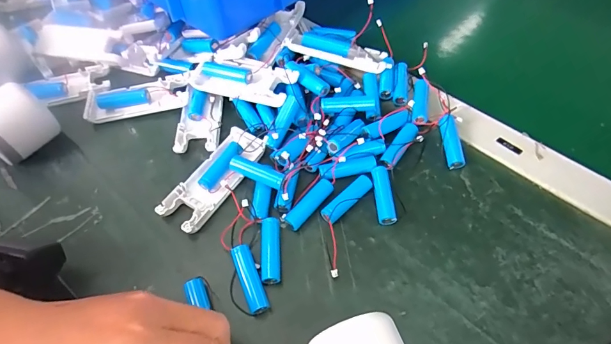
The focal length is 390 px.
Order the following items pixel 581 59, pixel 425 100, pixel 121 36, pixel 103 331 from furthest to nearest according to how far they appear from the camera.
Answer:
1. pixel 581 59
2. pixel 121 36
3. pixel 425 100
4. pixel 103 331

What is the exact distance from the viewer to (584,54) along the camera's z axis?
71.7cm

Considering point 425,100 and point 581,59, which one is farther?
point 581,59

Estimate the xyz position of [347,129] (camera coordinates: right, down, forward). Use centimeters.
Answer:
(3.8, -3.8, 35.1)

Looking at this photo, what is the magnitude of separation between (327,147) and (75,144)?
243mm

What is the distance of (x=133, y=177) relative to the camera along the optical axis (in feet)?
1.150

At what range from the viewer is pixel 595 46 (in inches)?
27.73

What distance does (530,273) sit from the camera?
29.4 cm

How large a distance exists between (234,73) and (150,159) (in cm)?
11.3

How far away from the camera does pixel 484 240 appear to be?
0.310 m

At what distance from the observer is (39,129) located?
1.156 feet

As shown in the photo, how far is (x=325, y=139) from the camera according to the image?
0.335 meters

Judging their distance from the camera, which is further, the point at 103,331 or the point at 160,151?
the point at 160,151

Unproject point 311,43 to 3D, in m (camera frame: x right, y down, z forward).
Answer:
(0.006, -0.133, 0.401)

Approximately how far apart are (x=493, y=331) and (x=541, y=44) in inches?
25.51

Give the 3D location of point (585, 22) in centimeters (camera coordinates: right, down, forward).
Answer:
(49.0, -26.3, 68.1)

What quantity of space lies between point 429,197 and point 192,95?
0.245 meters

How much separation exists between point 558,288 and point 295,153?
0.741ft

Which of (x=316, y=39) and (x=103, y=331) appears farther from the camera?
(x=316, y=39)

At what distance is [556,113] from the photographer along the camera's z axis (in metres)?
0.791

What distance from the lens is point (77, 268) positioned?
12.22 inches

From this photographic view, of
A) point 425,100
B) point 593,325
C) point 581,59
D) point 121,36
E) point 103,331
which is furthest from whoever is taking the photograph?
point 581,59

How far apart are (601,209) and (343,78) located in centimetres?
25.2
